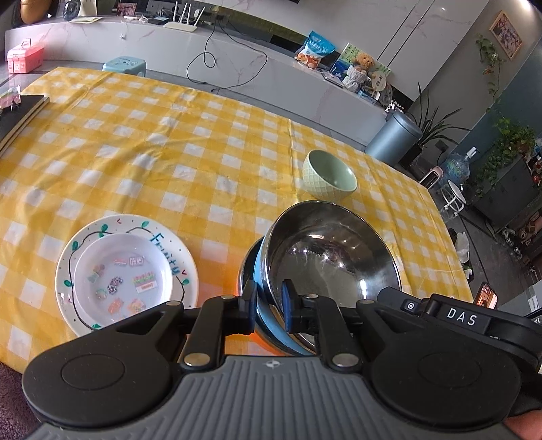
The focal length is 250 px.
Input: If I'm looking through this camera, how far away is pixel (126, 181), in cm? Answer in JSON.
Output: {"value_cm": 29.0}
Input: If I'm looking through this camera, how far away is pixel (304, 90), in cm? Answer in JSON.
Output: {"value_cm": 142.5}
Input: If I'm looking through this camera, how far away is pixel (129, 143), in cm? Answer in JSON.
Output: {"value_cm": 32.7}
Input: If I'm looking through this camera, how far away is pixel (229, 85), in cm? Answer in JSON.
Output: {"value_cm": 138.1}
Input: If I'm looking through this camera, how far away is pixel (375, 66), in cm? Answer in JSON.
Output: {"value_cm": 143.1}
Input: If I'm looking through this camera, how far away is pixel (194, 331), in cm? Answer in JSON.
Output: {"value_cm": 7.3}
